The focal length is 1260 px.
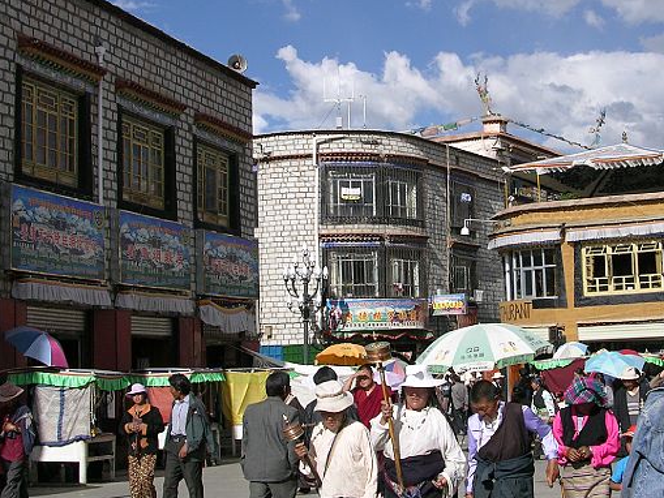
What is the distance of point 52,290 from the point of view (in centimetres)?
2275

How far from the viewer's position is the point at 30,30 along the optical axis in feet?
75.4

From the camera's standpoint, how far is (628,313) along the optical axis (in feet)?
157

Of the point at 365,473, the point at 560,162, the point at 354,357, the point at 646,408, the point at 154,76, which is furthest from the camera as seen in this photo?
the point at 560,162

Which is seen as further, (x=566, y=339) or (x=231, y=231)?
(x=566, y=339)

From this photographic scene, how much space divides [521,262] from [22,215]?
31.4m

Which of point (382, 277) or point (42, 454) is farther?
point (382, 277)

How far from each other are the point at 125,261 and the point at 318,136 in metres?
24.7

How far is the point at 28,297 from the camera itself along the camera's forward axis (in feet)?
72.2

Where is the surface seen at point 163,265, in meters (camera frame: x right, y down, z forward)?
(-3.49, 0.33, 26.72)

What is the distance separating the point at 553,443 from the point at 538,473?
12.3 metres

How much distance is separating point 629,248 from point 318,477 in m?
40.7

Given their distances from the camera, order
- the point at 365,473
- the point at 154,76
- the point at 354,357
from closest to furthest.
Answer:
the point at 365,473 < the point at 354,357 < the point at 154,76

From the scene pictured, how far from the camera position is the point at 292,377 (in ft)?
87.0

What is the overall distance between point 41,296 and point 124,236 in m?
3.24

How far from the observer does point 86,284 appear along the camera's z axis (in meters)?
24.1

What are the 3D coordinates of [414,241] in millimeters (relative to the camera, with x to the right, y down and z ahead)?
(3313, -291, 50788)

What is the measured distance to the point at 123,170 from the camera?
2577 centimetres

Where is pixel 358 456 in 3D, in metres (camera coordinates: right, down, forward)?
(0.20, 1.54, 9.43)

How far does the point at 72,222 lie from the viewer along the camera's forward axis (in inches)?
923

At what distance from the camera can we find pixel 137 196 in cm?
2634

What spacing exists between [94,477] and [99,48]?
8.35m

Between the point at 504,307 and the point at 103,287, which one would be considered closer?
the point at 103,287
